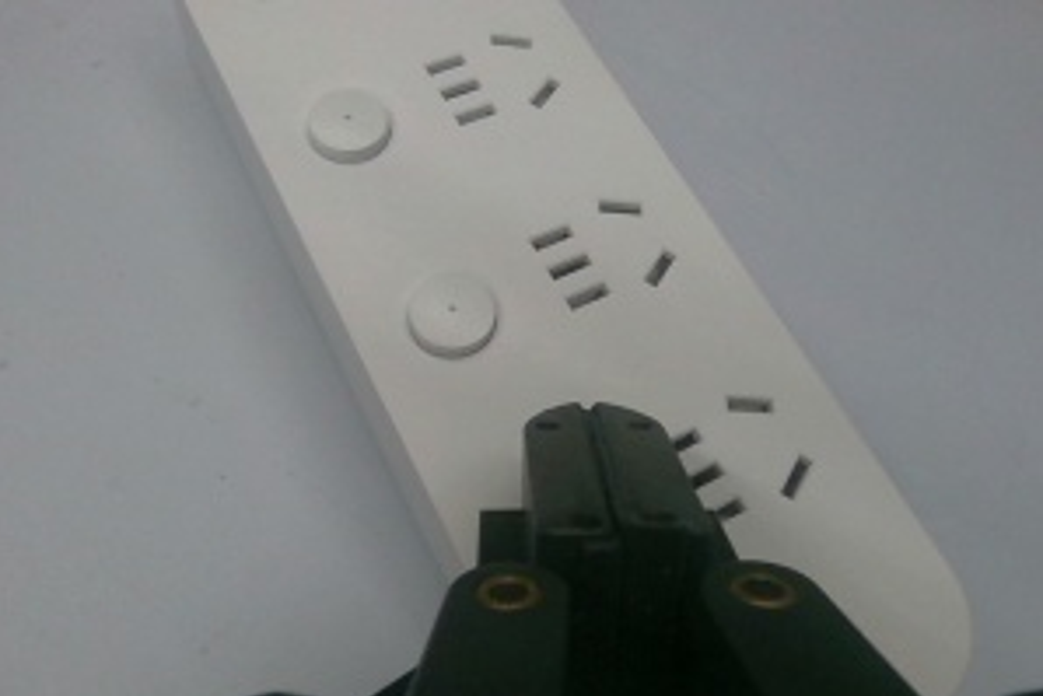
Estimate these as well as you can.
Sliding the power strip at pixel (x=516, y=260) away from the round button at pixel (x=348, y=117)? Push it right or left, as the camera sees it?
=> right
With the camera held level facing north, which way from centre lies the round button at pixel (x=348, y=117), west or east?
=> west
